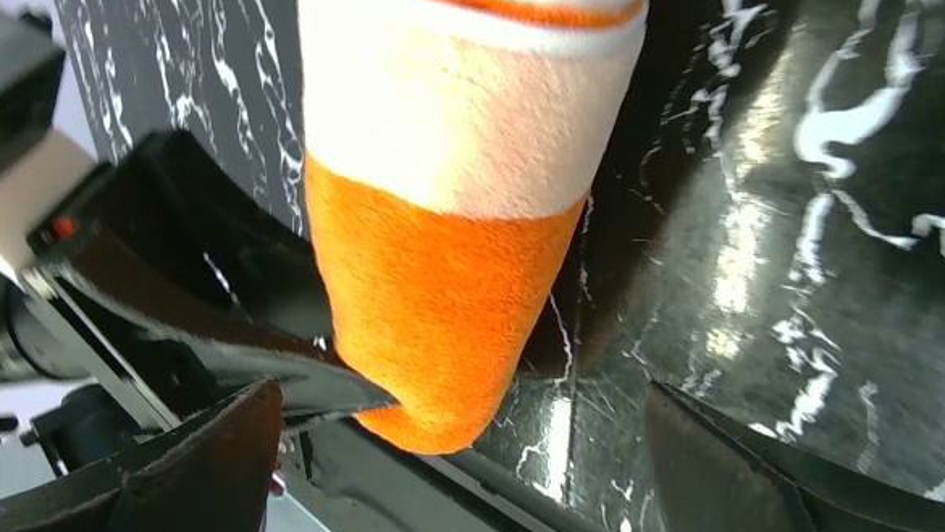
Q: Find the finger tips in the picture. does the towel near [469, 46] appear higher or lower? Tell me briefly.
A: In the picture, the towel near [469, 46] appears higher than the finger tips.
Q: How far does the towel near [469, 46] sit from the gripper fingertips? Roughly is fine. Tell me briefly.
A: The fingertips are 8 centimetres from the towel.
